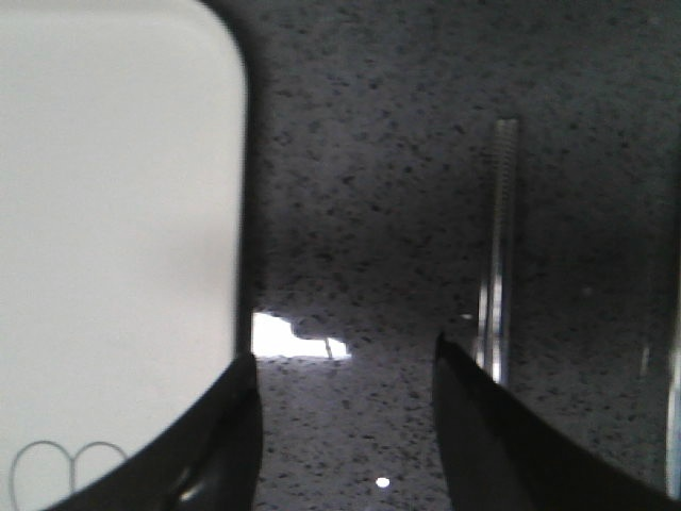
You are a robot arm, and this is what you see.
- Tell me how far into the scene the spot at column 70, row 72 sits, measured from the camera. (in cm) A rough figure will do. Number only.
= 18
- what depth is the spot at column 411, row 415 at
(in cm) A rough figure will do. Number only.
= 19
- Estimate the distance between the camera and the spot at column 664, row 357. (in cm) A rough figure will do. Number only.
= 18
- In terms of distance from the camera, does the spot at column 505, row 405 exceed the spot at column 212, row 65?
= Nope.
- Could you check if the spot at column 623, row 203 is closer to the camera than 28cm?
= Yep.
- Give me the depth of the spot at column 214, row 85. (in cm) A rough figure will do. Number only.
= 18
